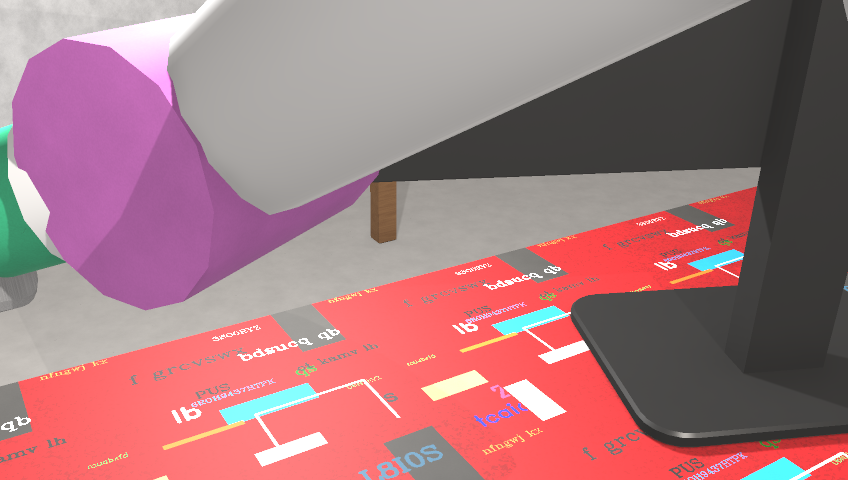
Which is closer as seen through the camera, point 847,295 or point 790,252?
point 790,252

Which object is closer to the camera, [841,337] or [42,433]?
[42,433]

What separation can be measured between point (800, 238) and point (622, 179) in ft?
7.603

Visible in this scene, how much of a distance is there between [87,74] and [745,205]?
67.7 centimetres

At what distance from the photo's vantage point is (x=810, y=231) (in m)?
0.485

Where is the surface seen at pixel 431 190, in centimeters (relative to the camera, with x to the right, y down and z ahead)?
(2.4, -15.8, 263.1)

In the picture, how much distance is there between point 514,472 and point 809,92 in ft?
0.855

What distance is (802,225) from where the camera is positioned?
482 mm

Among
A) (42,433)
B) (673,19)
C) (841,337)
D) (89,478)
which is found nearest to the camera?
(673,19)

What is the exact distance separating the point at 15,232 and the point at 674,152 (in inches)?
13.65

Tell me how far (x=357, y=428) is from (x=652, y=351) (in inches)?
7.98

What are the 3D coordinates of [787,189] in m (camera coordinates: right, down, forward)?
(0.207, -0.029, 0.470)

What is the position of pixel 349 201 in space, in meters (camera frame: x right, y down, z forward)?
(-0.035, -0.018, 0.384)

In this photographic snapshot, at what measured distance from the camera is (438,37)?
18.6 centimetres

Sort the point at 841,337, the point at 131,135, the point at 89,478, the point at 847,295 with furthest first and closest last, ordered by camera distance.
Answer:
the point at 847,295, the point at 841,337, the point at 89,478, the point at 131,135

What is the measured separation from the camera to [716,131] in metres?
0.478

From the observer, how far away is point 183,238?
294 mm

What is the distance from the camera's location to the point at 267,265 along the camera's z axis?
83.73 inches

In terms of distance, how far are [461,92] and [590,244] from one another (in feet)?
1.758

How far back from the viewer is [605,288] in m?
0.645

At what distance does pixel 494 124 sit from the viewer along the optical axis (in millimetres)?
455

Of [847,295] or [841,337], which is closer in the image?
[841,337]

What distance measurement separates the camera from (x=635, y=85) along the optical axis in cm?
45.8
